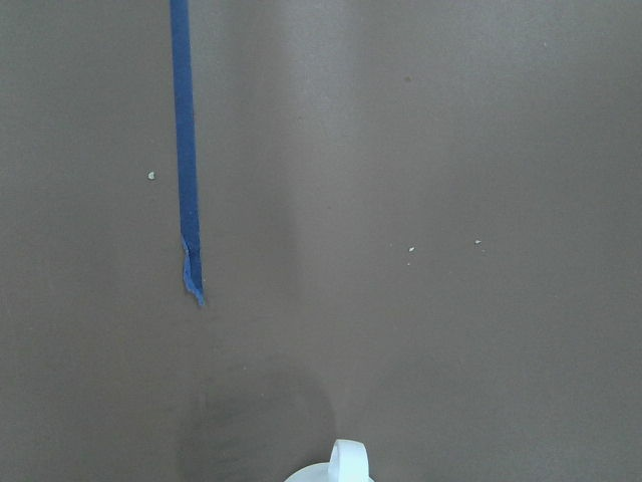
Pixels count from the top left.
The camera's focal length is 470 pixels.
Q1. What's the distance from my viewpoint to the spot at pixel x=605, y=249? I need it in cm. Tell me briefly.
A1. The depth is 26.4 centimeters.

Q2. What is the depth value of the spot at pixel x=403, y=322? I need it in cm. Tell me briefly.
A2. It's about 26.1 centimeters away.

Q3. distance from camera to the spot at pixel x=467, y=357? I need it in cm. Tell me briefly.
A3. Looks like 26.2 centimeters.

